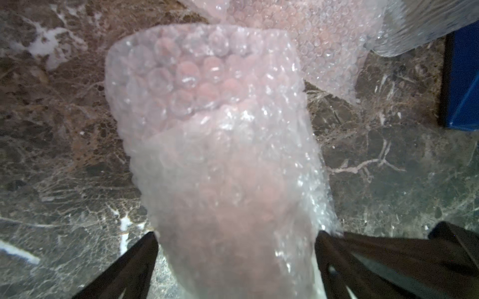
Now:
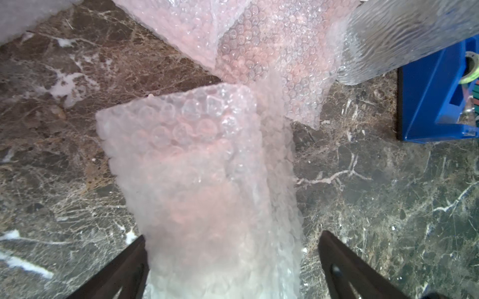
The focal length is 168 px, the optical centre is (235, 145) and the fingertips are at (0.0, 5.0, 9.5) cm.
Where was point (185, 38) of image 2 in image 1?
out of view
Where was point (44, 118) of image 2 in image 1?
[23, 81]
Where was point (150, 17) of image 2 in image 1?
out of view
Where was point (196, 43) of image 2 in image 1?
out of view
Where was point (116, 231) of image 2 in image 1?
[109, 215]
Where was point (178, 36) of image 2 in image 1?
out of view
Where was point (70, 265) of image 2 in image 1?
[59, 250]
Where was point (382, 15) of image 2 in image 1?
out of view
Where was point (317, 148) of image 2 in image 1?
[344, 131]
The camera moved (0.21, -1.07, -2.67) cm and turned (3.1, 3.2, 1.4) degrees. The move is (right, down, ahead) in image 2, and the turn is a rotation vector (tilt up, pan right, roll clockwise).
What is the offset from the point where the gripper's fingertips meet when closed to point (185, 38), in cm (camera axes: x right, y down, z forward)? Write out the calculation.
Match in image 1: out of view, so can't triangulate
Estimated depth ≈ 15.8 cm
Right of the camera ≈ -4.7 cm
Down from the camera ≈ -9.4 cm
From the fingertips = (right, down, depth) - fingertips = (-4.7, -9.4, 15.8) - (0.0, 5.0, 9.5) = (-4.7, -14.4, 6.3) cm
If I closed now, would that point be between the fingertips? no
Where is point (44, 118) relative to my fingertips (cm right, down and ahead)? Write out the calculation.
Match in image 1: (23, 81)
Lens distortion: small
Without the rotation = (23, 81) rotated by (-3.1, -3.2, -1.4) degrees = (0, 92)
Disparity in x = 0 - 44 = -44 px
Pixels from centre = 0 - 235 = -235 px
Depth = (focal length · move right - pixels from centre · move ahead) / disparity = (168 · 0.21 - (-235) · (-2.67)) / (-44) = (35.28 - 627.45) / (-44) = -592.17 / (-44) = 13.5 cm
Right of the camera ≈ -15.4 cm
Down from the camera ≈ -2.0 cm
From the fingertips = (right, down, depth) - fingertips = (-15.4, -2.0, 13.5) - (0.0, 5.0, 9.5) = (-15.4, -7.0, 4.0) cm
If I closed now, would that point be between the fingertips? no
